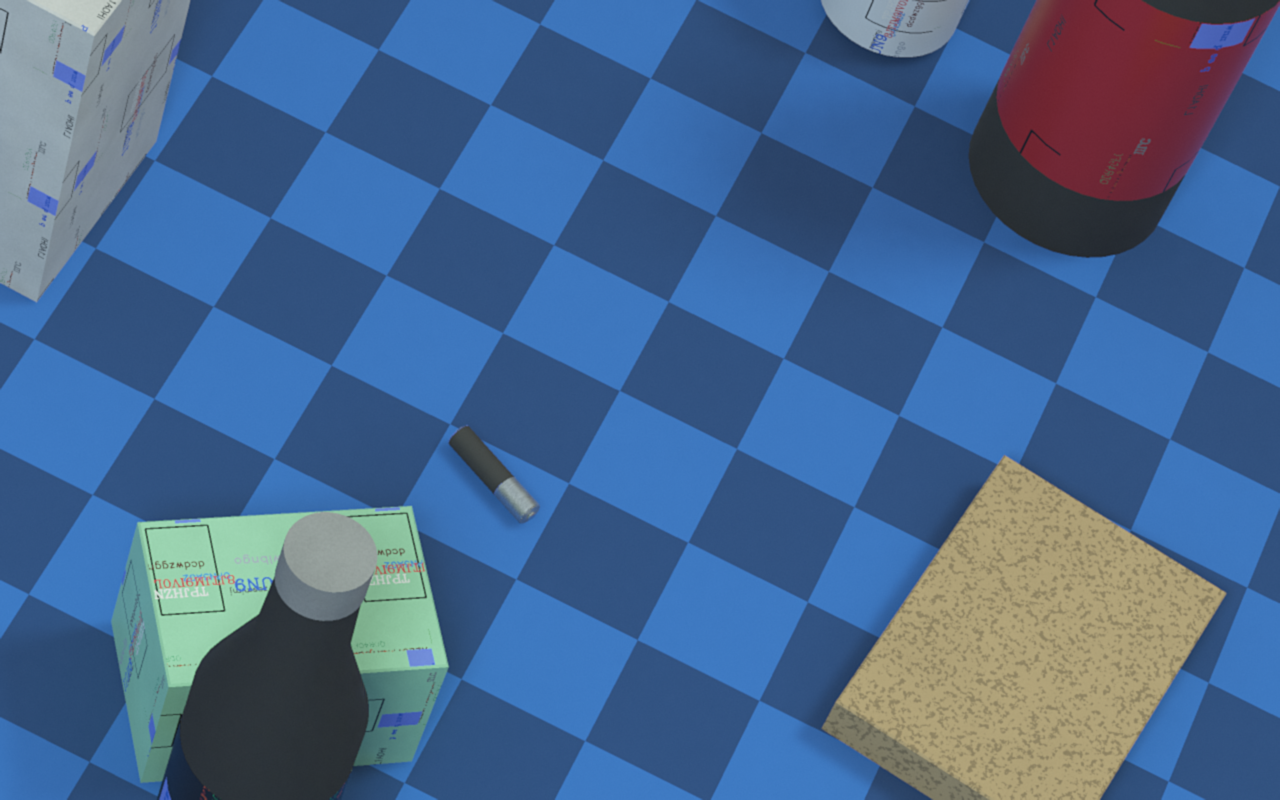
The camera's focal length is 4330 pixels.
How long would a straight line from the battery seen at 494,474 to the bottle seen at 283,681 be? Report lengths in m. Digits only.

0.29

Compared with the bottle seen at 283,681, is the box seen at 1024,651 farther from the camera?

yep

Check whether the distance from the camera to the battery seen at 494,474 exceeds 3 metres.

nope

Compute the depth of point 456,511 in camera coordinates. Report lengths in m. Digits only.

1.67

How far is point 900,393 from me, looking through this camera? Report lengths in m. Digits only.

1.75

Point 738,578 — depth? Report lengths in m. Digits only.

1.68

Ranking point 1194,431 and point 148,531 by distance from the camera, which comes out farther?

point 1194,431

